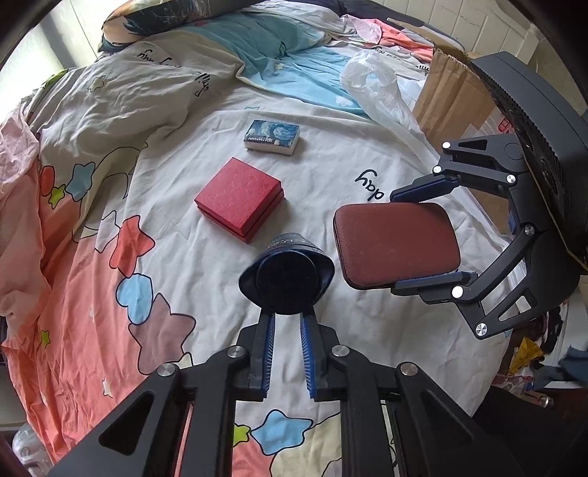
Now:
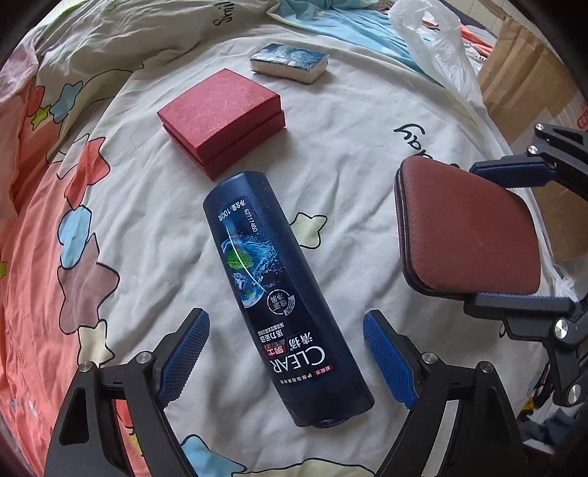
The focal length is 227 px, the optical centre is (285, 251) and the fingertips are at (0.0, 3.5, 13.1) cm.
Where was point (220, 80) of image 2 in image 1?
[234, 170]
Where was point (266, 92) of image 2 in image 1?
[271, 179]
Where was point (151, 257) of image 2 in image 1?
[219, 300]
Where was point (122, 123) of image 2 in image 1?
[151, 202]
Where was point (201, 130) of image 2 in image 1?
[238, 214]
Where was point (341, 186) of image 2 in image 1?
[328, 232]
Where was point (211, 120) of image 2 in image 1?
[242, 206]
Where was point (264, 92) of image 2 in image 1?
[270, 180]
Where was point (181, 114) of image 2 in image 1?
[217, 202]
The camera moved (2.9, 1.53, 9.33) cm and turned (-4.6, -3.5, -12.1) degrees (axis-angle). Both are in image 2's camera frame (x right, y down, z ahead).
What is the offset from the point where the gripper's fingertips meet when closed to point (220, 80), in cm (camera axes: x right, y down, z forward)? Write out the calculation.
Match in image 1: (234, 170)
Lens distortion: too large to triangulate
Depth ≈ 12.8 cm
Right of the camera ≈ -4.8 cm
Down from the camera ≈ -12.7 cm
From the fingertips = (right, down, depth) − fingertips = (-4.8, -12.7, 12.8) − (0.0, 3.5, 13.1) = (-4.8, -16.2, -0.3) cm
If I closed now, would that point be between the fingertips? no
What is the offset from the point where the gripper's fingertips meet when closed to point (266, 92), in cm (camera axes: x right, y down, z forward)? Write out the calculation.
Match in image 1: (271, 179)
Lens distortion: too large to triangulate
Depth ≈ 12.2 cm
Right of the camera ≈ -1.2 cm
Down from the camera ≈ -10.4 cm
From the fingertips = (right, down, depth) − fingertips = (-1.2, -10.4, 12.2) − (0.0, 3.5, 13.1) = (-1.2, -13.9, -0.9) cm
If I closed now, would that point be between the fingertips? no
